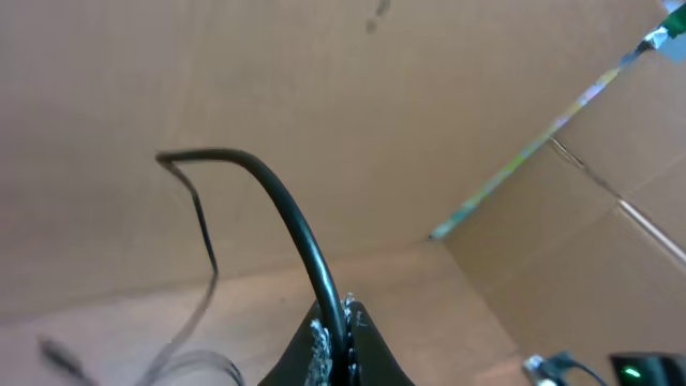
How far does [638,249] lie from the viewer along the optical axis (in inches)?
29.68

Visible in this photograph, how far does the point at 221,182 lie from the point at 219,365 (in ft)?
1.004

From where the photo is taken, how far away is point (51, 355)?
470mm

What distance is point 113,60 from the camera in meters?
0.305

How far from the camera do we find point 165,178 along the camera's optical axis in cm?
43.1

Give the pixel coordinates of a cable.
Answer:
(289, 224)

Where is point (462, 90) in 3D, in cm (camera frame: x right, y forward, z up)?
(19.8, 58.2, 17.3)

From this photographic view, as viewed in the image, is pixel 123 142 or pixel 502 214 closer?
pixel 123 142

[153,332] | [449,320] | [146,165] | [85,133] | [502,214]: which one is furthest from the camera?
[502,214]

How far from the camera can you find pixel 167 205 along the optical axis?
0.467 meters

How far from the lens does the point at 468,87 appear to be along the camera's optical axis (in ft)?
1.918

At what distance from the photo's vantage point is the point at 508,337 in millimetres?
968

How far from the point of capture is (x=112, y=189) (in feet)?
1.330

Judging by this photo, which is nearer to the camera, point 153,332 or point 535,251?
point 153,332

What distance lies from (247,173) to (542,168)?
2.519 feet

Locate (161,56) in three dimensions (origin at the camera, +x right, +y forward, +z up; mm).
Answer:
(-170, 321, 128)

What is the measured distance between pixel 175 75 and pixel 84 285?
364mm

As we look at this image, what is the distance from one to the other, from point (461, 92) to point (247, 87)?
0.368m
